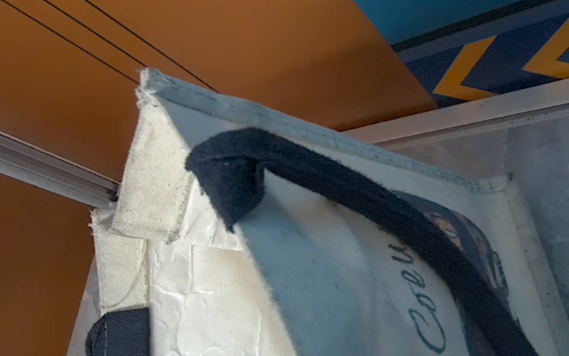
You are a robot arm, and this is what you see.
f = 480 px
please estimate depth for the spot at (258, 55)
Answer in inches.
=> around 18.3 in
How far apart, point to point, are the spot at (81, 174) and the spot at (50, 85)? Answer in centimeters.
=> around 26.5 cm
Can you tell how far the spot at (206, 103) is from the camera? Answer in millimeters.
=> around 176 mm
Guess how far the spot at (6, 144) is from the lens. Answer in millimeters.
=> around 761 mm
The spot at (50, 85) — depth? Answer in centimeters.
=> around 59.3 cm
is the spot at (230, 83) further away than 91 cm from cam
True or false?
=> false
